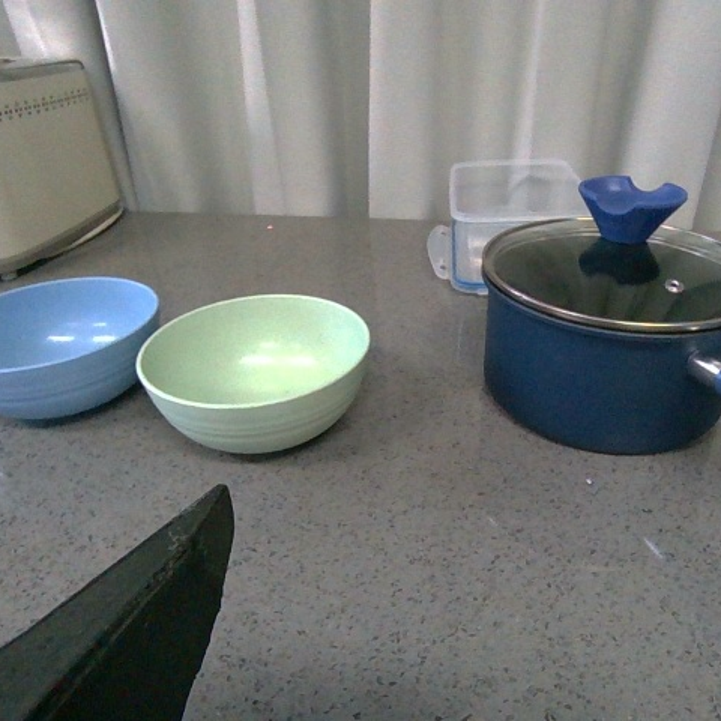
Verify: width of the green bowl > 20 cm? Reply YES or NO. NO
